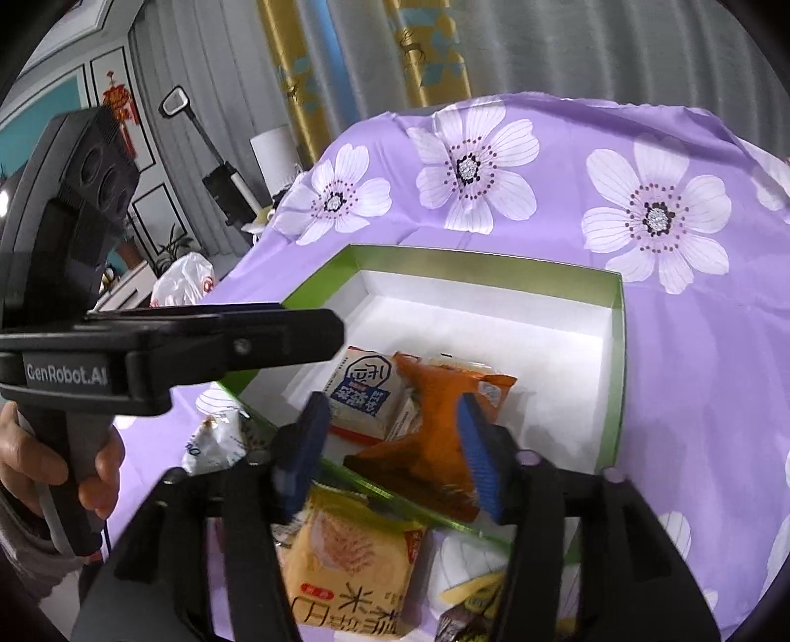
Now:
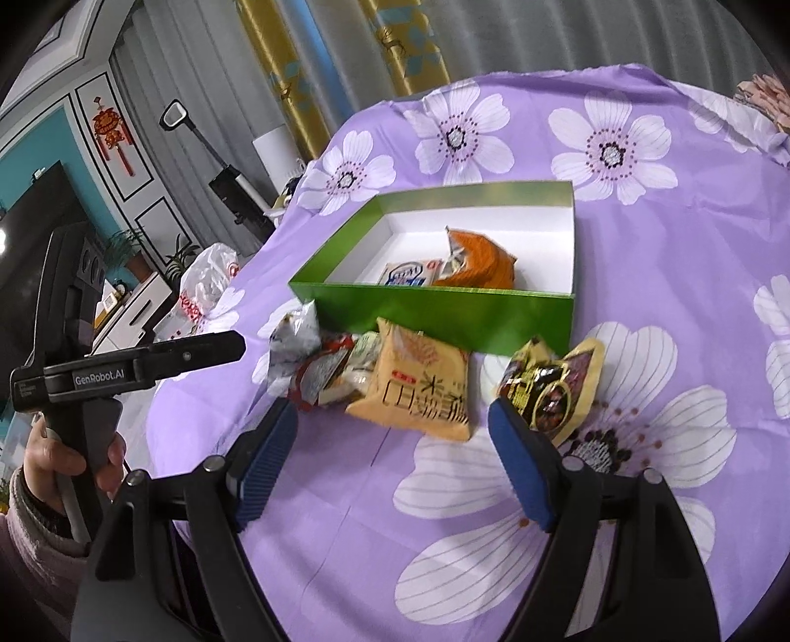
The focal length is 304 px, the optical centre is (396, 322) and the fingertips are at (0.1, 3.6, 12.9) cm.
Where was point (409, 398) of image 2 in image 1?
[321, 618]
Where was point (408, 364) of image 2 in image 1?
[325, 575]
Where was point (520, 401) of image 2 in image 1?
out of view
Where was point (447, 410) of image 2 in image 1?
[370, 629]
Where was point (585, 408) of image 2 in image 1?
out of view
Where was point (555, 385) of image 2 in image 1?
out of view
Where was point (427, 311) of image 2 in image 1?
[367, 491]
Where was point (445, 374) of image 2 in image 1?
[377, 583]
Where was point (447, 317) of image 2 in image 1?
[393, 498]
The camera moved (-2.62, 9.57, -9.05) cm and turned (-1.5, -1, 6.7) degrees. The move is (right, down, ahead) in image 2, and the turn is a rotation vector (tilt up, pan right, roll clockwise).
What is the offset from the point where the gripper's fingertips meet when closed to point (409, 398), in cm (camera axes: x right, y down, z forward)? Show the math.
In image 1: (321, 618)
Lens distortion: too large to triangulate
Depth ~ 18.4 cm
Right of the camera = (x - centre x) * depth / focal length = (409 - 396) * 18.4 / 304 = 0.8 cm
Down from the camera = (y - centre y) * depth / focal length = (398 - 322) * 18.4 / 304 = 4.6 cm
From the fingertips = (right, down, depth) - fingertips = (0.8, 4.6, 18.4) - (0.1, 3.6, 12.9) = (0.7, 1.0, 5.5) cm
Between the fingers? no
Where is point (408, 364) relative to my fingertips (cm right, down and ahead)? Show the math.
In image 1: (325, 575)
Lens distortion: too large to triangulate
Depth ~ 20.3 cm
Right of the camera = (x - centre x) * depth / focal length = (408 - 396) * 20.3 / 304 = 0.8 cm
Down from the camera = (y - centre y) * depth / focal length = (364 - 322) * 20.3 / 304 = 2.8 cm
From the fingertips = (right, down, depth) - fingertips = (0.8, 2.8, 20.3) - (0.1, 3.6, 12.9) = (0.7, -0.8, 7.4) cm
Between the fingers? no
